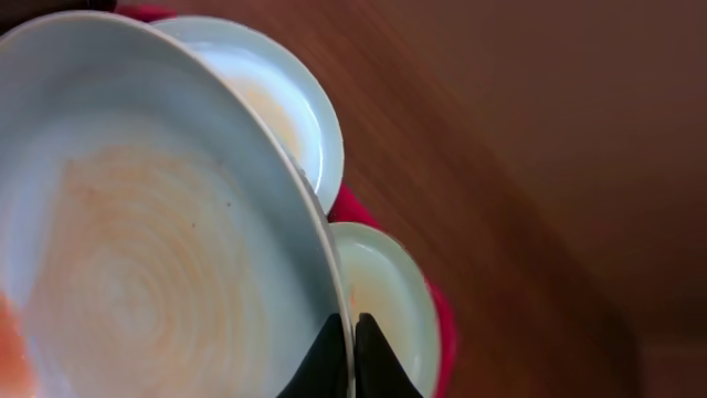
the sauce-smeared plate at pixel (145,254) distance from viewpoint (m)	0.133
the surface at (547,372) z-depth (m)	0.487
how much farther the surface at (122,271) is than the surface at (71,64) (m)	0.028
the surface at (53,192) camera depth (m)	0.138
